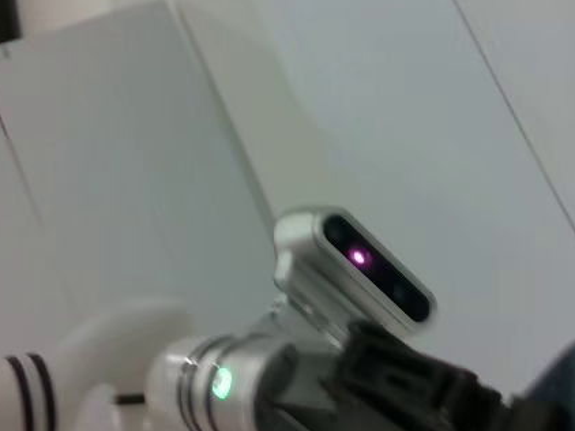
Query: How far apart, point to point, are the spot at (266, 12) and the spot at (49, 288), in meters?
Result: 0.577 meters
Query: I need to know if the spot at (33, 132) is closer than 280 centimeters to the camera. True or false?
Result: true
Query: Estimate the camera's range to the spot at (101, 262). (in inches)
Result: 51.6 inches
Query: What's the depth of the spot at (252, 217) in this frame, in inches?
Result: 52.2 inches
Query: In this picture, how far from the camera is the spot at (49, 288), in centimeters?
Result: 130.0 centimeters
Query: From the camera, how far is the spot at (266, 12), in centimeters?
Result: 100.3 centimeters
